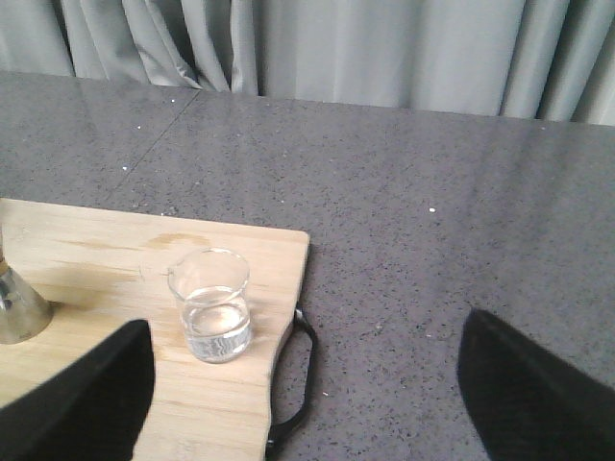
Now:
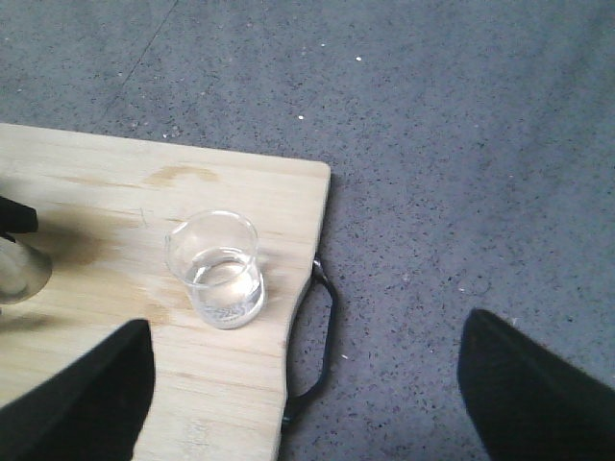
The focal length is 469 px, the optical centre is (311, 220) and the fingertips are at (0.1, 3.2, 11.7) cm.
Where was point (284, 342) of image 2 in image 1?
[269, 373]
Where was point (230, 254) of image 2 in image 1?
[224, 292]
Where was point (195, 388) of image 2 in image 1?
[184, 413]
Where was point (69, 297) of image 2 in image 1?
[67, 337]
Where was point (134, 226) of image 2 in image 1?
[132, 279]
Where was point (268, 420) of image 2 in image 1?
[254, 440]
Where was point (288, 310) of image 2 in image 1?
[273, 347]
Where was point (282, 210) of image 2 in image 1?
[267, 267]
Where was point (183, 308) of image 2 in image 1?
[174, 346]
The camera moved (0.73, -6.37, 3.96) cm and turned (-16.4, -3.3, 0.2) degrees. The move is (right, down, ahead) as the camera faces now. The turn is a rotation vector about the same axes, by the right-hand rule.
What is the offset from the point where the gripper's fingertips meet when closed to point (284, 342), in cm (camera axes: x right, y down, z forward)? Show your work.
Match in image 1: (269, 373)
Lens distortion: small
With the camera's turn undone = (269, 373) rotated by (16.4, 3.3, -0.2) degrees = (298, 233)
Disparity in y = 233 - 342 = -109 px
Pixels from centre = 233 - 220 = 13 px
Depth = (focal length * move down - pixels from centre * move ahead) / disparity = (469 * (-6.37) - 13 * 3.96) / (-109) = (-2987.53 - 51.48) / (-109) = -3039.01 / (-109) = 27.9 cm
Right of the camera = (x - centre x) * depth / focal length = (284 - 311) * 27.9 / 469 = -1.6 cm
Down from the camera = (y - centre y) * depth / focal length = (342 - 220) * 27.9 / 469 = 7.3 cm
From the fingertips = (right, down, depth) - fingertips = (-1.6, 7.3, 27.9) - (0.1, 3.2, 11.7) = (-1.7, 4.1, 16.2) cm
Between the fingers? no
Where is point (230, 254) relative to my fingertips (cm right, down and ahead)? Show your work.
Match in image 1: (224, 292)
Lens distortion: small
With the camera's turn undone = (224, 292) rotated by (16.4, 3.3, -0.2) degrees = (252, 157)
Disparity in y = 157 - 254 = -97 px
Pixels from centre = 157 - 220 = -63 px
Depth = (focal length * move down - pixels from centre * move ahead) / disparity = (469 * (-6.37) - (-63) * 3.96) / (-97) = (-2987.53 - (-249.48)) / (-97) = -2738.05 / (-97) = 28.2 cm
Right of the camera = (x - centre x) * depth / focal length = (230 - 311) * 28.2 / 469 = -4.9 cm
Down from the camera = (y - centre y) * depth / focal length = (254 - 220) * 28.2 / 469 = 2.0 cm
From the fingertips = (right, down, depth) - fingertips = (-4.9, 2.0, 28.2) - (0.1, 3.2, 11.7) = (-5.0, -1.2, 16.5) cm
Between the fingers? no
